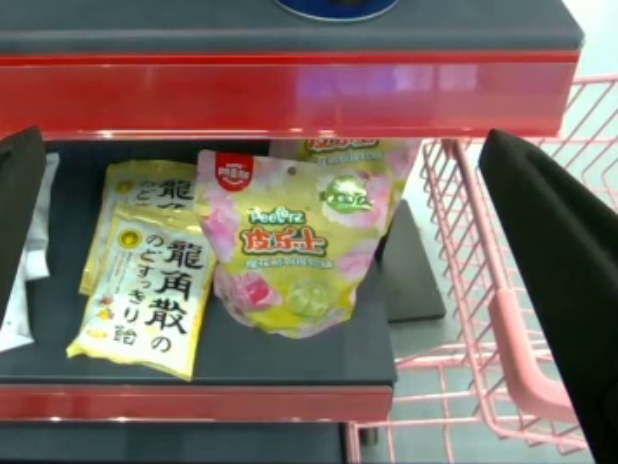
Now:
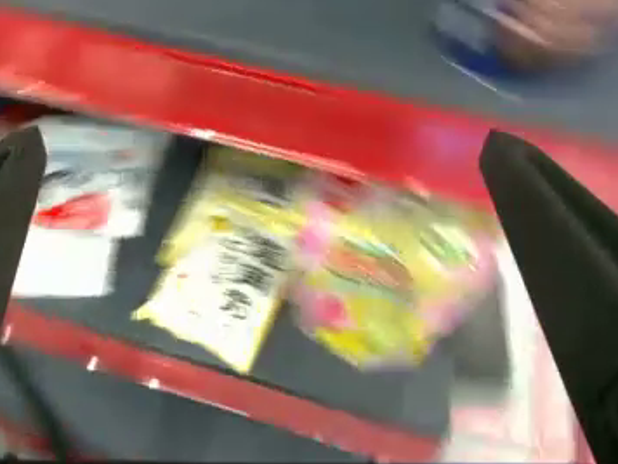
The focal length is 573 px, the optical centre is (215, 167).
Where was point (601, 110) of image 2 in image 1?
[431, 22]
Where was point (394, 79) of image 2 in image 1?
[248, 35]
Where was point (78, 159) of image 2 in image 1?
out of view
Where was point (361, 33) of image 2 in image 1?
[208, 2]
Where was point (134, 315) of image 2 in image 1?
[69, 353]
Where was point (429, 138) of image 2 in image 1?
[293, 83]
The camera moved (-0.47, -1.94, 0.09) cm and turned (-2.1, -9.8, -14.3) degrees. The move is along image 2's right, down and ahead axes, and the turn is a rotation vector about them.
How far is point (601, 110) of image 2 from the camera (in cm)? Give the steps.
Match in image 1: (431, 22)
Lens distortion: small
Corrected for the turn = (431, 22) rotated by (2.1, 9.8, 14.3) degrees = (590, 62)
Shift in y = 62 - 110 = -48 px
Pixels from centre = 62 - 167 = -105 px
Depth = (focal length · move down - pixels from centre · move ahead) / shift = (573 · (-1.94) - (-105) · 0.09) / (-48) = (-1111.62 - (-9.45)) / (-48) = -1102.17 / (-48) = 23.0 cm
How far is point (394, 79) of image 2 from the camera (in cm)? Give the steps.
Match in image 1: (248, 35)
Lens distortion: small
Corrected for the turn = (248, 35) rotated by (2.1, 9.8, 14.3) degrees = (384, 34)
Shift in y = 34 - 79 = -45 px
Pixels from centre = 34 - 167 = -133 px
Depth = (focal length · move down - pixels from centre · move ahead) / shift = (573 · (-1.94) - (-133) · 0.09) / (-45) = (-1111.62 - (-11.97)) / (-45) = -1099.65 / (-45) = 24.4 cm
